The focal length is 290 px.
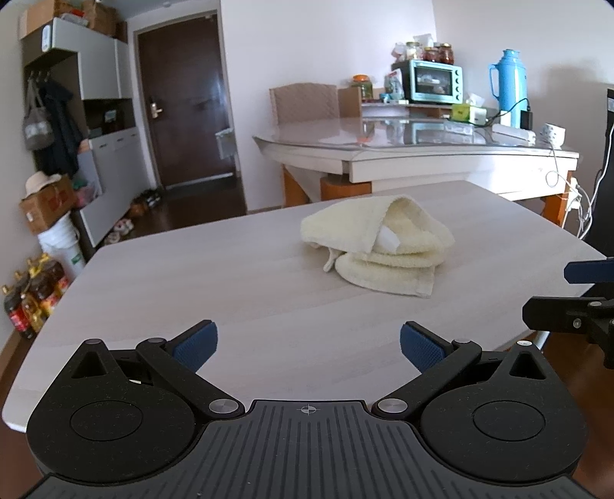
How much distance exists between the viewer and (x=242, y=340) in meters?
0.234

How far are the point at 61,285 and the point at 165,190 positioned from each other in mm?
2124

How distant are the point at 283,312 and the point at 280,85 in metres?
1.829

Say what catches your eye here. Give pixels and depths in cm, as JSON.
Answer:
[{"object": "towel", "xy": [378, 245], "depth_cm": 27.1}]

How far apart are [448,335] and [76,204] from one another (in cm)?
229.9

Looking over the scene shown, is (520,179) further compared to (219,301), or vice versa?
(520,179)

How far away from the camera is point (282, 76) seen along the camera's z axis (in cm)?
163.5

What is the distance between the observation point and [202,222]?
2.179 m

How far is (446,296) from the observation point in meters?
0.253

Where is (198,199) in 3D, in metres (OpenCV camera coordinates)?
(-1.103, -0.549, 2.742)

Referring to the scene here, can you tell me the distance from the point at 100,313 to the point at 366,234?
318 millimetres

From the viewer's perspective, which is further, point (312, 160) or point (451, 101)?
point (451, 101)

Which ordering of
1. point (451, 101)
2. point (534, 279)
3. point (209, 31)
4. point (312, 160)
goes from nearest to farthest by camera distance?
point (534, 279), point (312, 160), point (451, 101), point (209, 31)

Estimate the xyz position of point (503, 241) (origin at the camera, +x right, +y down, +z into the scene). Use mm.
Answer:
(270, -17, 328)

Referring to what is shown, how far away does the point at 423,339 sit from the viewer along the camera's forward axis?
0.343 ft

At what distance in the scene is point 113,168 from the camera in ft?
6.907

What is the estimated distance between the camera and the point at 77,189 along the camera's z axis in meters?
1.604

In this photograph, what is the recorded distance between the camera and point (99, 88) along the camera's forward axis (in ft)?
5.659
